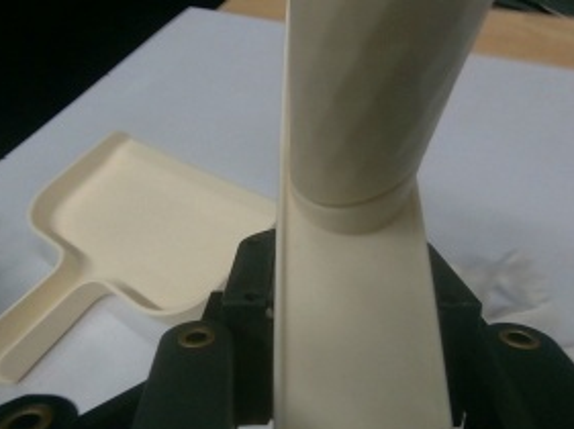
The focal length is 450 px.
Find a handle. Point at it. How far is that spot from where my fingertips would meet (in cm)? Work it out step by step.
Where the fingertips would meet: pixel (322, 270), depth ≈ 11.2 cm
Handle: pixel (1, 354), depth ≈ 24.9 cm
Ahead = object depth - fingertip depth = 24.9 - 11.2 = 13.7 cm
Right of the fingertips ≈ -17.0 cm
Down from the fingertips ≈ 5.5 cm
Distance = √(ahead² + right² + down²) = √(13.7² + (-17.0)² + 5.5²) = 22.5 cm
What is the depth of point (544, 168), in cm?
25.5
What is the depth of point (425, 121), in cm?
6.4
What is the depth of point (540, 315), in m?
0.21
